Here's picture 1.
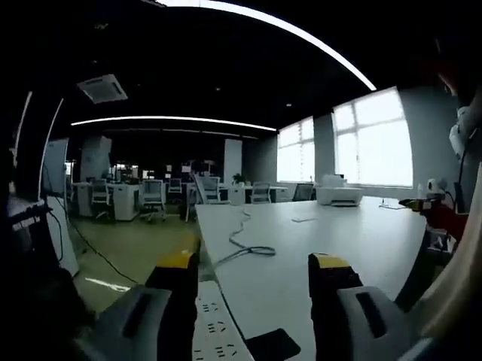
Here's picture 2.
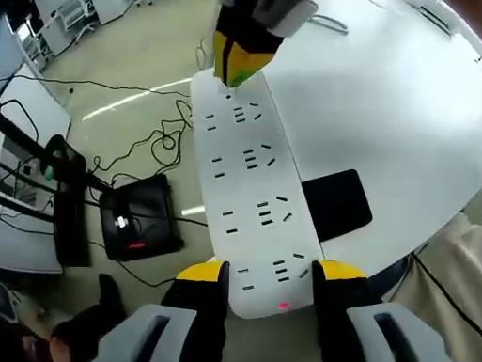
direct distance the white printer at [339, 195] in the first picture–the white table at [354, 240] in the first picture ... 90 cm
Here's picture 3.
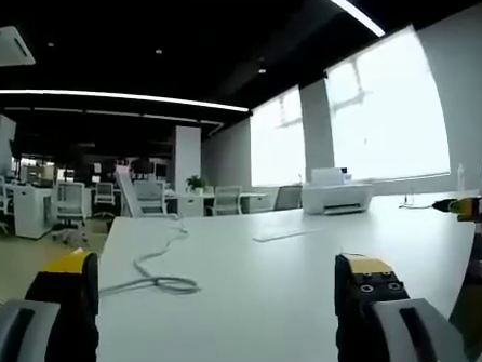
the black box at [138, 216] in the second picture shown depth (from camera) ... 84 cm
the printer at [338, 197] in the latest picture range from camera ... 124 cm
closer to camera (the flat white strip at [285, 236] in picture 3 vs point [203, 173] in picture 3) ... the flat white strip at [285, 236] in picture 3
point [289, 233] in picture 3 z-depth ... 78 cm
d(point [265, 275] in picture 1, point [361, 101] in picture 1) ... 347 cm
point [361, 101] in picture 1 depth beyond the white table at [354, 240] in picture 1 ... 185 cm
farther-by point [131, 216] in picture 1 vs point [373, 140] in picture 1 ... 41 cm
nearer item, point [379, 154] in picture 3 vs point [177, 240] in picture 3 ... point [177, 240] in picture 3
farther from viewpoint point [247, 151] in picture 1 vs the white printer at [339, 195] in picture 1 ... point [247, 151] in picture 1
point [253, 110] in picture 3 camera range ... 498 cm
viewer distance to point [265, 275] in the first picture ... 29 cm
